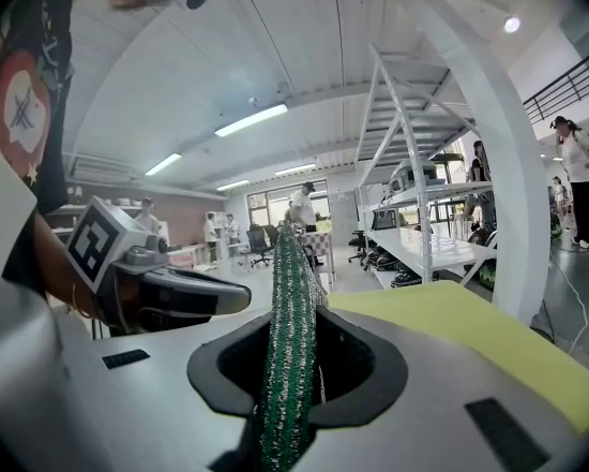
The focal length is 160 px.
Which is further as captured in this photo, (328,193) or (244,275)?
(328,193)

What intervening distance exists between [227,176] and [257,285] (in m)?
3.428

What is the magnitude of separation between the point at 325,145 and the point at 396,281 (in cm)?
384.9

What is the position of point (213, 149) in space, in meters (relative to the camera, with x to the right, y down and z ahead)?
(-1.930, -2.025, 3.325)

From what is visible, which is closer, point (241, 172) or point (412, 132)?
point (412, 132)

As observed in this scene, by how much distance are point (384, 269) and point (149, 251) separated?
2270 mm

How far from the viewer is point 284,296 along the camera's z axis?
0.090 meters

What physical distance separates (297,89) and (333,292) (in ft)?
9.910

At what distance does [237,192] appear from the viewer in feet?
16.145

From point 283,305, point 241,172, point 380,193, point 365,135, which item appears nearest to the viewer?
point 283,305

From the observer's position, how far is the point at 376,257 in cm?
220.4

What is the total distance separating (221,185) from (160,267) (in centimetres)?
534.0

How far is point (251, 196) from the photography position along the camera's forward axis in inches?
196.44

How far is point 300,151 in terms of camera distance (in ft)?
13.399

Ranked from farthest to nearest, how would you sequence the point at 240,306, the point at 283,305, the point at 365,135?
the point at 365,135, the point at 240,306, the point at 283,305

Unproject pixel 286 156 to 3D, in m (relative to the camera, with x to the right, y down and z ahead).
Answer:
(-0.233, -2.232, 4.227)

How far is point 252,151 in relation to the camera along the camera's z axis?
3843 millimetres

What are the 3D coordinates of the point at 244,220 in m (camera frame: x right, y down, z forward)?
(-1.582, -0.487, 5.007)

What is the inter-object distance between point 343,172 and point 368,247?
3215mm

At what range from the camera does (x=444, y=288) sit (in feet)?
1.314

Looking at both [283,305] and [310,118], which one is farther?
[310,118]

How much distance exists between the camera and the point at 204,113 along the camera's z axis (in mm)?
2045

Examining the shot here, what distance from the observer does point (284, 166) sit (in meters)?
4.574
